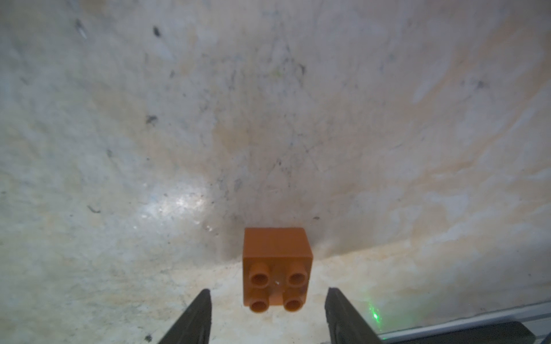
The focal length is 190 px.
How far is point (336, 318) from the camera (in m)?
0.080
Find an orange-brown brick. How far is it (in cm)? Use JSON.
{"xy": [277, 268], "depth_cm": 8.7}
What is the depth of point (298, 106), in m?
0.076
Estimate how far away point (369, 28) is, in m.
0.067
